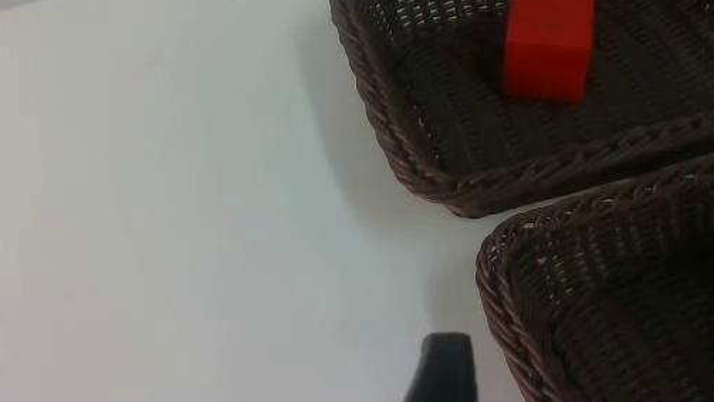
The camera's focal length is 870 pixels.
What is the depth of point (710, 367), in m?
0.452
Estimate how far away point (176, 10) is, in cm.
62.8
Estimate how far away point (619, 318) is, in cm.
46.7
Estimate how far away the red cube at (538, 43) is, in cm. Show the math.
Physical size ~ 4.9 cm
Edges: (505, 41), (590, 47)
Size in pixels = sqrt((590 - 505)**2 + (47 - 41)**2) = 85 px
Depth = focal length * physical size / size in pixels = 870 * 4.9 / 85 = 50.2 cm
